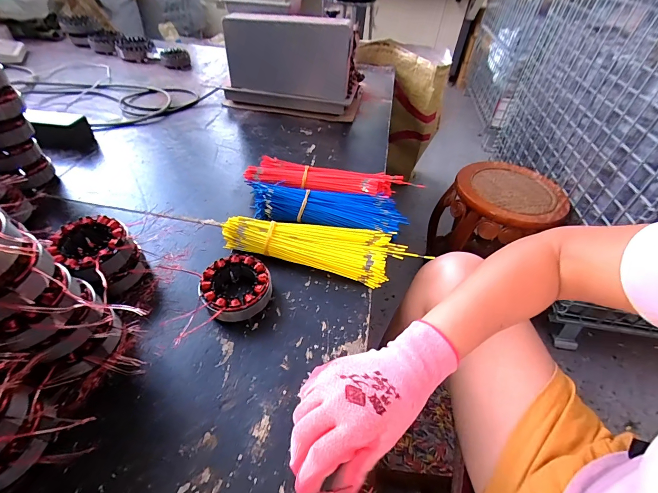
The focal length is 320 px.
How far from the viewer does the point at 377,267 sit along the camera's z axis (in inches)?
17.83

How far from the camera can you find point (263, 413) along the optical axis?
13.27 inches

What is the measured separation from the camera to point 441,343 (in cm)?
28.6

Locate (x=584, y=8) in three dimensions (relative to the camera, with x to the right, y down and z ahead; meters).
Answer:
(0.808, -0.753, 1.019)

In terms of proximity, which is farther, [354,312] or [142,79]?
[142,79]

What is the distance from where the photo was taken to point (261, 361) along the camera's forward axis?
0.376 m

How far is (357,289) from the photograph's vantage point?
0.452 meters

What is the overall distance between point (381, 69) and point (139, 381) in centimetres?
112.7

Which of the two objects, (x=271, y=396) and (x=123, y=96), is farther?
(x=123, y=96)

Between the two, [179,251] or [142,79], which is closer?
[179,251]

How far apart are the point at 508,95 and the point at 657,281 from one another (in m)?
1.756

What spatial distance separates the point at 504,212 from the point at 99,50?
1.372m

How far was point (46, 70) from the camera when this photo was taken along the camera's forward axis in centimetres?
92.3

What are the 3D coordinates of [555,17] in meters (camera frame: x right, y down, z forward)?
(0.821, -0.833, 1.170)

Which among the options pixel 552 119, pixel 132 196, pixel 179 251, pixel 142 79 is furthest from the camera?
pixel 552 119

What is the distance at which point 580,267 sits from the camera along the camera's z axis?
30.8cm

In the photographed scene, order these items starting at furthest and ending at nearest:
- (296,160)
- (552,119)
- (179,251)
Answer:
(552,119), (296,160), (179,251)

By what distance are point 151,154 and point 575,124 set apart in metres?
1.165

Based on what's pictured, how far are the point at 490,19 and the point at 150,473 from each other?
2648 mm

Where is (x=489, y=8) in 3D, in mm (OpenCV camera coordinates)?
(1033, -1533, 2078)

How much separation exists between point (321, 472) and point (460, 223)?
2.968 ft

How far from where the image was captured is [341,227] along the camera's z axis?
0.496 meters

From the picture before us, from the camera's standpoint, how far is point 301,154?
70.3 cm
